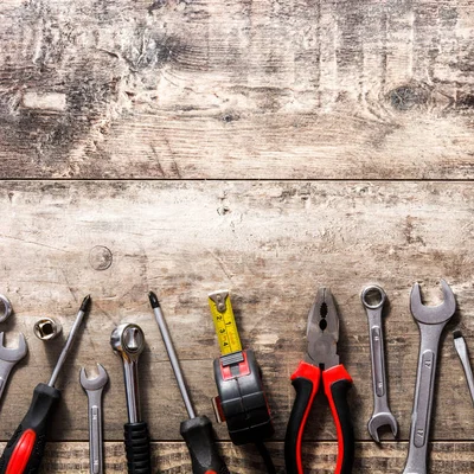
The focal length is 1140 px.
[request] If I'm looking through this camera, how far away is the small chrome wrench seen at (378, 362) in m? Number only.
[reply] 0.905
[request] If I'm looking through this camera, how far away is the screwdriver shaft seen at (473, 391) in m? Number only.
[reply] 0.900
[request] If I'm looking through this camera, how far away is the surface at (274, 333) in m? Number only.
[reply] 0.918
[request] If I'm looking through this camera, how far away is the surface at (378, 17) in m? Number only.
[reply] 0.911
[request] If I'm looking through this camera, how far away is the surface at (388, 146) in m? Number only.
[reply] 0.914
